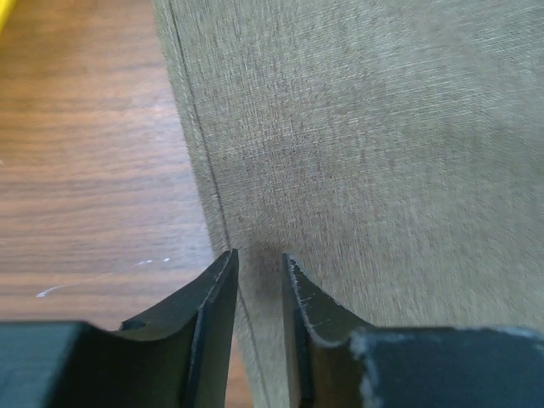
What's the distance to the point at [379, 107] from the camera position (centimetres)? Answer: about 14.9 cm
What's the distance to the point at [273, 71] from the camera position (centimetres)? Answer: about 15.2 cm
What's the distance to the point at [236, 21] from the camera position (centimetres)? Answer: about 15.0 cm
